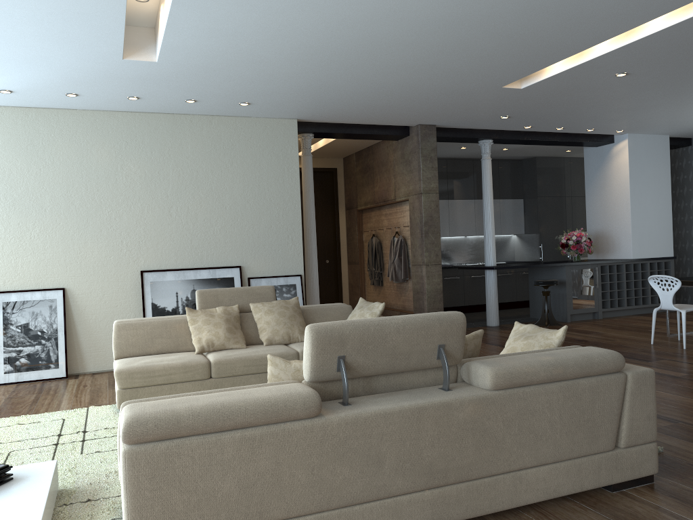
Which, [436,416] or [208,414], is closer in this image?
[208,414]

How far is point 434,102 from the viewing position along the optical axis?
7.20 meters

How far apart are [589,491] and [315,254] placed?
5.65m

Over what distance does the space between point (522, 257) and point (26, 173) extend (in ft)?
30.5

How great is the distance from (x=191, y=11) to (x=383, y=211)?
5.94 metres

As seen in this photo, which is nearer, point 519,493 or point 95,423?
point 519,493

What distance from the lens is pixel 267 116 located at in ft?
24.8

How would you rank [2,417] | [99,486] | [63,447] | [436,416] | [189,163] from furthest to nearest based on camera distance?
[189,163] → [2,417] → [63,447] → [99,486] → [436,416]

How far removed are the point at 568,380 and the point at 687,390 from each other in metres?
2.71

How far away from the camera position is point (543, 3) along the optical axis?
4376 millimetres

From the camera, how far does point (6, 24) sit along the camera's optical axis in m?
4.33

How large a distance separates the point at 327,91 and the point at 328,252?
490cm

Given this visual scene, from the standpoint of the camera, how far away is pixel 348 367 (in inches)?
104

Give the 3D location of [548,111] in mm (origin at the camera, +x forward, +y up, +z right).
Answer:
(7944, 1966, 2674)

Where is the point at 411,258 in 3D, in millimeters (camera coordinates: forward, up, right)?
(9026, 15, 972)

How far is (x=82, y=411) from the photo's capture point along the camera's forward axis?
16.4 feet

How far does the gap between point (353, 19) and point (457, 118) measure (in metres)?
3.87

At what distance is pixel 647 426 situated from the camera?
3034mm

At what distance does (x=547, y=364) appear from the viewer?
2.82 meters

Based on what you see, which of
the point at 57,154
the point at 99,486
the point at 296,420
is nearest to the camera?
the point at 296,420

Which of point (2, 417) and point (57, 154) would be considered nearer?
point (2, 417)

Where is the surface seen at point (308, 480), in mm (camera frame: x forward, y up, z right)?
(2370, -870, -151)

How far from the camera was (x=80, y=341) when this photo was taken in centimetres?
679
